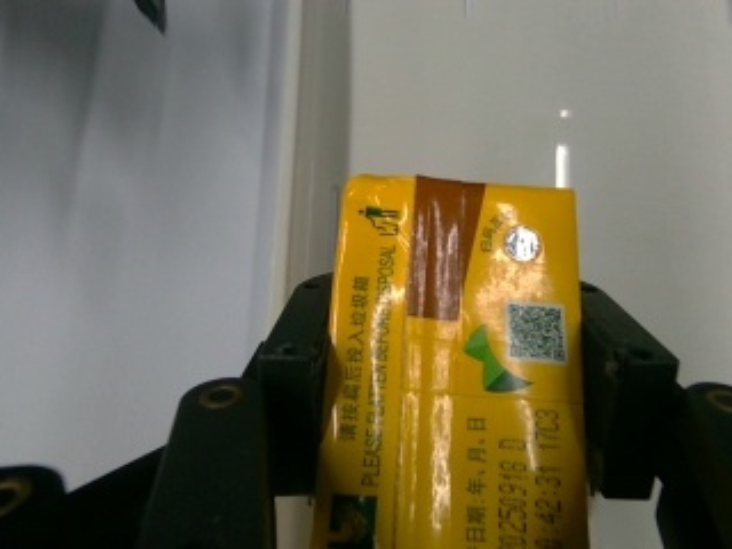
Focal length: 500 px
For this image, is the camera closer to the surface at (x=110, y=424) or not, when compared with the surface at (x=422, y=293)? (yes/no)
no
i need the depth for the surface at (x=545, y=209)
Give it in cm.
roughly 8.7 centimetres
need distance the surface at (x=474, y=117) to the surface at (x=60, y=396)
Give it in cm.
roughly 19.7 centimetres
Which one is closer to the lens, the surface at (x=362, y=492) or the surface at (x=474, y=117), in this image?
the surface at (x=362, y=492)
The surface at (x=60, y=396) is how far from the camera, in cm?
roughly 18.9 centimetres
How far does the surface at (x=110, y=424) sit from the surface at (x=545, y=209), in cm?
roughly 17.2 centimetres
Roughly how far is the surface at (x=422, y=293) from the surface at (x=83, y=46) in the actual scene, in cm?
roughly 22.5 centimetres
